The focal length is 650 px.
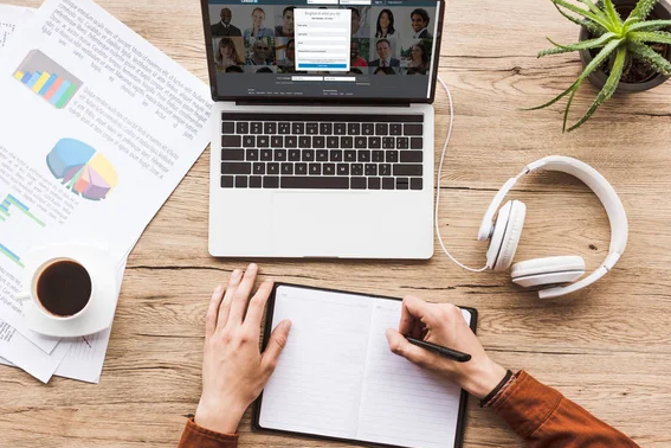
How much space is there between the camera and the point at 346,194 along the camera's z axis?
1013 millimetres

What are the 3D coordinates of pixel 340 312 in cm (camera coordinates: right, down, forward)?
(1, 14, 102)

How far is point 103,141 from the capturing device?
1036 mm

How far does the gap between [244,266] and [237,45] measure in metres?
0.34

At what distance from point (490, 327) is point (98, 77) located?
743mm

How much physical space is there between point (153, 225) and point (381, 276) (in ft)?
1.22

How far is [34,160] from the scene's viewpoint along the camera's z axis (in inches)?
40.7

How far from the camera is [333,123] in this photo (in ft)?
3.35

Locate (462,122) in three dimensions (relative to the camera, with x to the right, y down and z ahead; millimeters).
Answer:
(204, -163, 1047)

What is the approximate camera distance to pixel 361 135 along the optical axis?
40.2 inches

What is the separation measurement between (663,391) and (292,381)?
0.58 m

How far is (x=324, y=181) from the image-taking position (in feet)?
3.32

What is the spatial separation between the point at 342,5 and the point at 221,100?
0.80ft

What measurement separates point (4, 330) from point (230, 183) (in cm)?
43

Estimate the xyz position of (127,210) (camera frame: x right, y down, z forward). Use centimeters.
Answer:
(-33, -2, 103)

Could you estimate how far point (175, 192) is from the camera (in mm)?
1040

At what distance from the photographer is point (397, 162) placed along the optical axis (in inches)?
40.0

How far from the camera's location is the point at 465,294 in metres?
1.03
